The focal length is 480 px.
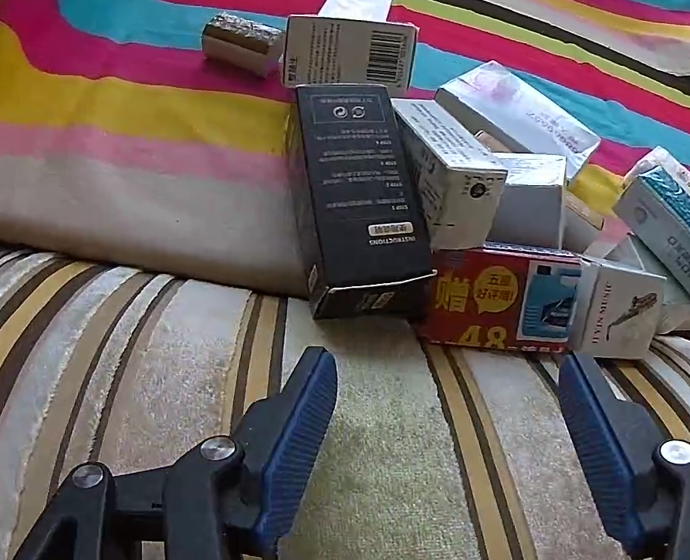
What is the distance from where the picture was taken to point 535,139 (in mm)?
225

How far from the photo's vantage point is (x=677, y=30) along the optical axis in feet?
1.612

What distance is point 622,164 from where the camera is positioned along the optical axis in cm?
29.6

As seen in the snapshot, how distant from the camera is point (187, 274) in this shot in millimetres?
191

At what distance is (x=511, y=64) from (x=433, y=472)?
33.3cm

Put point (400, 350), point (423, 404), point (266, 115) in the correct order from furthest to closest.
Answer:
point (266, 115)
point (400, 350)
point (423, 404)

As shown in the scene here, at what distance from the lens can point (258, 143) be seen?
0.230 meters

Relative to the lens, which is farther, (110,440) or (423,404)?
(423,404)

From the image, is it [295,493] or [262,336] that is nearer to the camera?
[295,493]

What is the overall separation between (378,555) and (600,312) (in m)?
0.128

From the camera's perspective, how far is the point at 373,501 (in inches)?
4.54

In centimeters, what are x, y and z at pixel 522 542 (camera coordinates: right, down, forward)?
(4.3, 7.2, 10.8)

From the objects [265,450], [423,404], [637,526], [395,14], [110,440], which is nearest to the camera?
[637,526]

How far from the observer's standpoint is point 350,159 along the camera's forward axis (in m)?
0.162

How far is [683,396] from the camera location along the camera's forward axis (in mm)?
161

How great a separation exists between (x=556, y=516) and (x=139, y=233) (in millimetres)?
183

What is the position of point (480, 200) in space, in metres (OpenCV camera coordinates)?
(0.045, -0.026, 0.154)

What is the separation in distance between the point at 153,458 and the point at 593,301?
0.162 meters

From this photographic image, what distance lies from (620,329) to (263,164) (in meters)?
0.178

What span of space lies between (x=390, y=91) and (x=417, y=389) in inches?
6.07

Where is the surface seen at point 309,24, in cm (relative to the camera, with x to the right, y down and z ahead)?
(-2.3, -12.6, 21.5)

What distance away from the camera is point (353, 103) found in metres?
0.172
